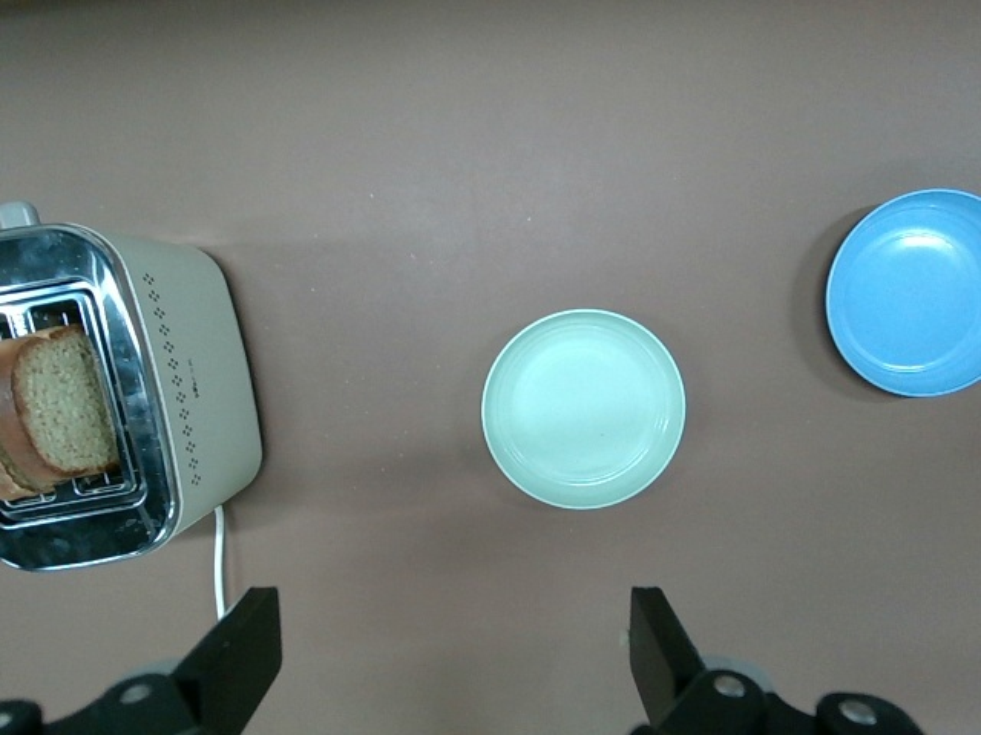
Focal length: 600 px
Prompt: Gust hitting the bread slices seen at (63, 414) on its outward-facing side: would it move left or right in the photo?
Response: Right.

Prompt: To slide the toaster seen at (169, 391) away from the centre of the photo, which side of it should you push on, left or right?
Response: Right.

